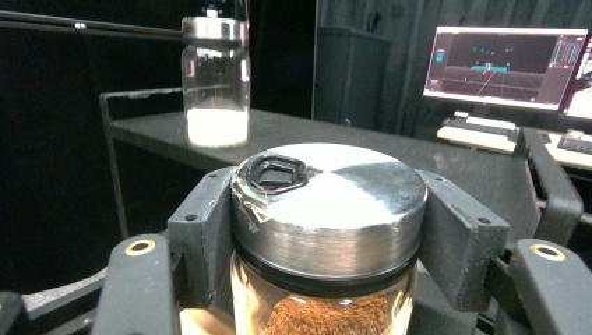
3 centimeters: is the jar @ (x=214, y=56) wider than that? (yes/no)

Yes

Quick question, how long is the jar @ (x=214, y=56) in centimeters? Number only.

10.3

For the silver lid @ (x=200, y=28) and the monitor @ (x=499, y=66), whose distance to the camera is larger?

monitor

